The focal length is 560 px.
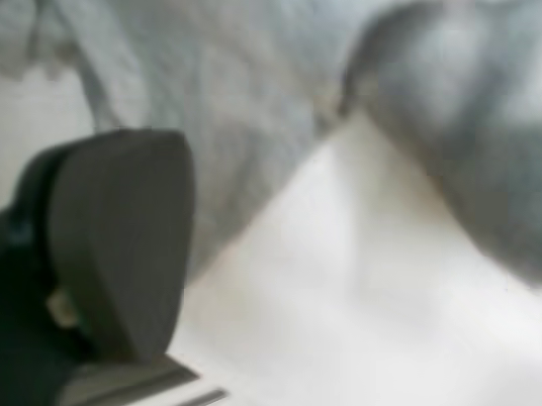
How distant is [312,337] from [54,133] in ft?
0.570

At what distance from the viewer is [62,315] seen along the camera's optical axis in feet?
0.257

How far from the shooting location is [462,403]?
0.139m

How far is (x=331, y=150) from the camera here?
0.166 m

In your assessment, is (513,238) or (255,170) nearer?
(513,238)

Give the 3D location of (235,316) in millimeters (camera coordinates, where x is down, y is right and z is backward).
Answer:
(40, -11, -201)

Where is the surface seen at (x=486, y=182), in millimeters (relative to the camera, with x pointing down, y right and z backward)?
(-5, 52, -128)

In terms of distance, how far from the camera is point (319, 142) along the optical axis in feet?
0.555

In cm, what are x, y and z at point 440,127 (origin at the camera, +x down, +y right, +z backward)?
(-1.9, 4.3, -13.4)

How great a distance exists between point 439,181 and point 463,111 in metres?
0.019

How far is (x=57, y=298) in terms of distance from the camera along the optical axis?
3.04 inches

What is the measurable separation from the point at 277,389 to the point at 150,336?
112mm

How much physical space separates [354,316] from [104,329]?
0.320 ft

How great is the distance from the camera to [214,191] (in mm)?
201

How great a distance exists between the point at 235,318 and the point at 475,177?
106 millimetres

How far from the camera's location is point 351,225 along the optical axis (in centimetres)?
16.3

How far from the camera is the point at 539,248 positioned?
0.121 m

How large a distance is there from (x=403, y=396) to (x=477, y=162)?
70 mm

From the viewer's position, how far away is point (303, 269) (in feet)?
0.581
